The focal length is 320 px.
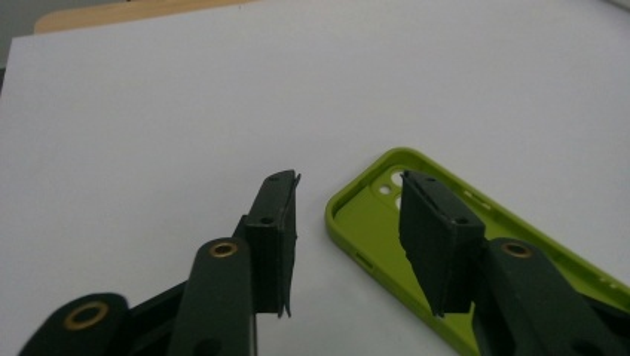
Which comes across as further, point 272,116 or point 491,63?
point 491,63

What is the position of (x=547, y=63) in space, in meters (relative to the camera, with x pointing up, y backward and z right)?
(0.102, -0.283, 0.205)

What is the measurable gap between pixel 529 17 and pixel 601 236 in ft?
0.875

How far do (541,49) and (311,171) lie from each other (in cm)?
26.0

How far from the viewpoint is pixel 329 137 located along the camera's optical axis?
0.218 m

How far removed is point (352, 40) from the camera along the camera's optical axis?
0.296 metres

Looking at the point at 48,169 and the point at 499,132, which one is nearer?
the point at 48,169

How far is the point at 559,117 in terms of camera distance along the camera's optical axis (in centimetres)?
23.8

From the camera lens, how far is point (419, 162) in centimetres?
20.1

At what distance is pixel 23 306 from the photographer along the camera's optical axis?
14.4 centimetres

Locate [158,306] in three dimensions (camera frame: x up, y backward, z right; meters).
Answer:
(-0.026, -0.064, -0.032)

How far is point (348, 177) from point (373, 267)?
0.199 feet

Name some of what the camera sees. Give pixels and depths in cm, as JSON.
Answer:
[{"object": "case", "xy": [372, 223], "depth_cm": 17.8}]

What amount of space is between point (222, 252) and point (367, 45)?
26.8 cm

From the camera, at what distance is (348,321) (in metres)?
0.145

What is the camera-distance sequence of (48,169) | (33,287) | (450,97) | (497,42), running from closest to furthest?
(33,287)
(48,169)
(450,97)
(497,42)

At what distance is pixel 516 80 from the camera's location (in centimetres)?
26.5

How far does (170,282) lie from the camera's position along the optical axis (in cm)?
15.3
